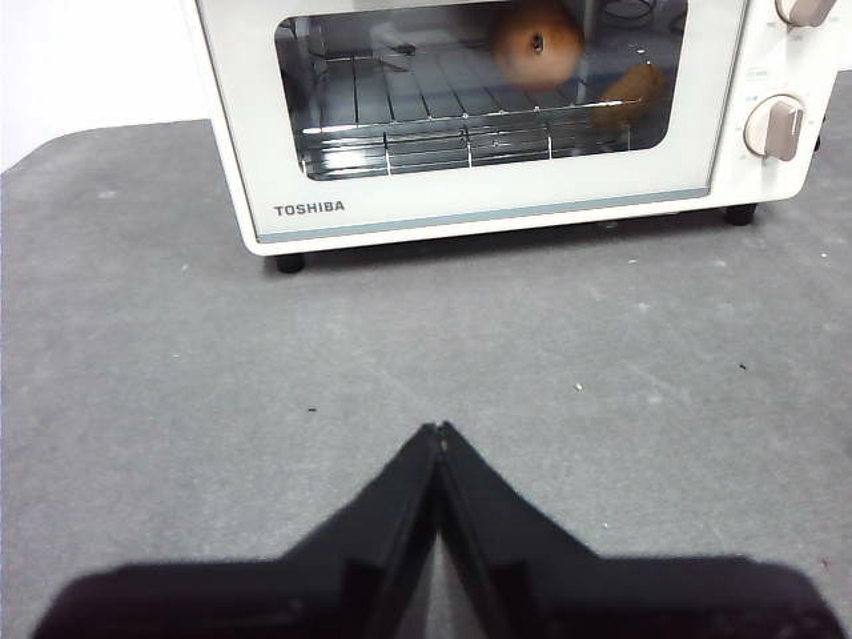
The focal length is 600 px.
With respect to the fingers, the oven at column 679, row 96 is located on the right.
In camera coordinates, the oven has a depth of 35.4 cm.
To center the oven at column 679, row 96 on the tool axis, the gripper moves 14.1 cm to the right and 6.9 cm up.
